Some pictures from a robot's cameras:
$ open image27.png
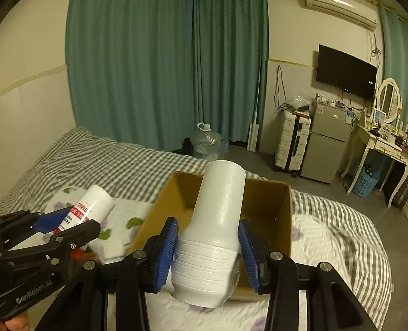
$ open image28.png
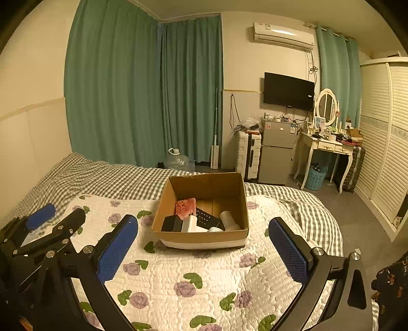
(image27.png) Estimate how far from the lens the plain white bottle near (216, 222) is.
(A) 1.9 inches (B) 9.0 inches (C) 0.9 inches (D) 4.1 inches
(D) 4.1 inches
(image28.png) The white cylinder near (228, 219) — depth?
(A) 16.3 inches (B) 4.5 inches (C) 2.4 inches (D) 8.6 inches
(A) 16.3 inches
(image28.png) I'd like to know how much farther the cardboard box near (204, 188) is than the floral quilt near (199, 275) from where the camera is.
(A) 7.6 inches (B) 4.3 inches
(A) 7.6 inches
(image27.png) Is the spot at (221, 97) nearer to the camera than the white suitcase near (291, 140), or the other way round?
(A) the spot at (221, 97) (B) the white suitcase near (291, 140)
(B) the white suitcase near (291, 140)
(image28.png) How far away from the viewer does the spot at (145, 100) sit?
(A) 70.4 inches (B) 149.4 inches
(A) 70.4 inches
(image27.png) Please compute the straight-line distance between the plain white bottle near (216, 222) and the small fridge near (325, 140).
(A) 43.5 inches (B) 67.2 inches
(B) 67.2 inches
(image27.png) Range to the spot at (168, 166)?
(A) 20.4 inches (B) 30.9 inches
(A) 20.4 inches
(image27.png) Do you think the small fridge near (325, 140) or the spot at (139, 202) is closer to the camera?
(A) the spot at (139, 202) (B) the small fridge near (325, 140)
(A) the spot at (139, 202)
